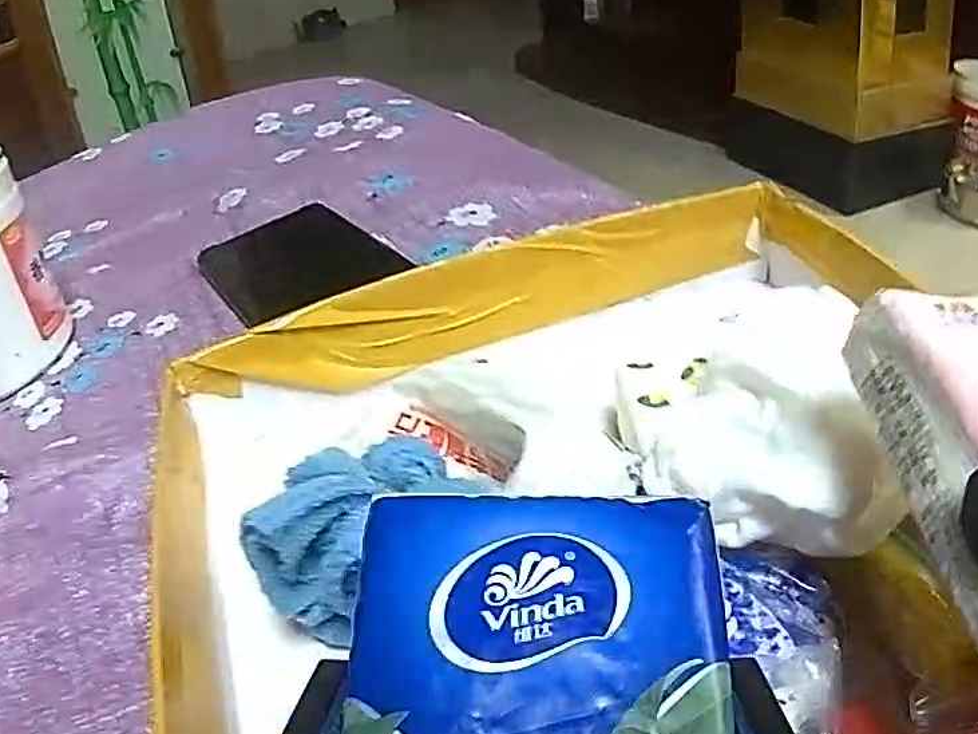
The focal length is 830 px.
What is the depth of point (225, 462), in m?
0.271
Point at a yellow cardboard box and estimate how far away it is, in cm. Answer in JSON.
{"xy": [443, 318], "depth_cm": 28.6}
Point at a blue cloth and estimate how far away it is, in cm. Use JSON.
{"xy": [329, 532], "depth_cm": 19.0}
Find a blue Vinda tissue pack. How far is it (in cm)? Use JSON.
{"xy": [543, 726], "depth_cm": 9.7}
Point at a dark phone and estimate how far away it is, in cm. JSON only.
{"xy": [296, 257], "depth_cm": 39.2}
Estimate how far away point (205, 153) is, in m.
0.560
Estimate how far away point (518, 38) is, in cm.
363.8
